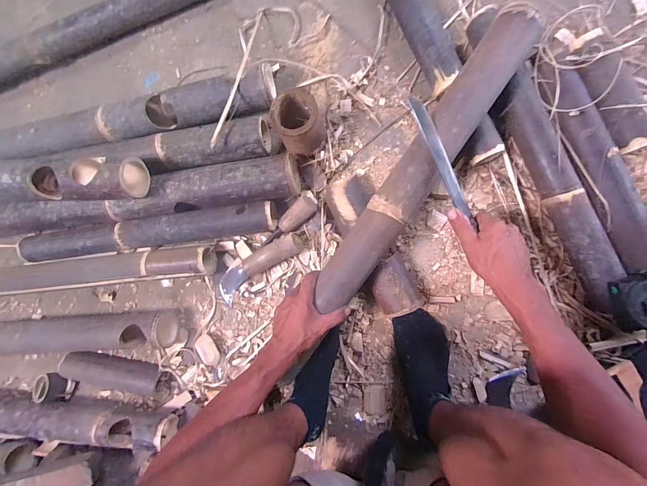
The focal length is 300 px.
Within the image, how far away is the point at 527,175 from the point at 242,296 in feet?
2.02

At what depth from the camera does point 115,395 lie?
68.2cm

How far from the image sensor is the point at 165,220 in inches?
24.02

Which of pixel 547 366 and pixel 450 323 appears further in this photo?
pixel 450 323

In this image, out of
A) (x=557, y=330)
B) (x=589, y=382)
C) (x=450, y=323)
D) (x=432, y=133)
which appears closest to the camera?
(x=589, y=382)

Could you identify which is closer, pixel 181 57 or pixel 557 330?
pixel 557 330

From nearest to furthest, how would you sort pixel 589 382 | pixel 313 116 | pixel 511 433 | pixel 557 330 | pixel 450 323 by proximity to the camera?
pixel 511 433, pixel 589 382, pixel 557 330, pixel 313 116, pixel 450 323

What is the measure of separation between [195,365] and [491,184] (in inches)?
27.93

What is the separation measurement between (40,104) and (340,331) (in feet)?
2.94

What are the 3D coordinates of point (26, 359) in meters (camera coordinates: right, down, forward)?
(-0.701, 0.276, 0.702)

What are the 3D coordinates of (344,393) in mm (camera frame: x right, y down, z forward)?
(43, 307, 606)

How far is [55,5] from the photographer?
0.72m

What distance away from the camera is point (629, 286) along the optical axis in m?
0.45

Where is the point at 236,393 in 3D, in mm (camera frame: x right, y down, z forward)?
(-123, 213, 421)

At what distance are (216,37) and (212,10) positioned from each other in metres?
0.07

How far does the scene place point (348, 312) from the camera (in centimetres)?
51.6

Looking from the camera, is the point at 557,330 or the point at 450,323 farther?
the point at 450,323

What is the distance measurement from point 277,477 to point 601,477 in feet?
0.86

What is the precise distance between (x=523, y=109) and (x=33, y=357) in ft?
3.86

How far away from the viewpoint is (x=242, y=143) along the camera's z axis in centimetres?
58.1

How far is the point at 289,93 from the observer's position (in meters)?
0.53

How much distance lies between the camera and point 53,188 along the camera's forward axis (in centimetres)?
60.1

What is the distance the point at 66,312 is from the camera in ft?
2.32
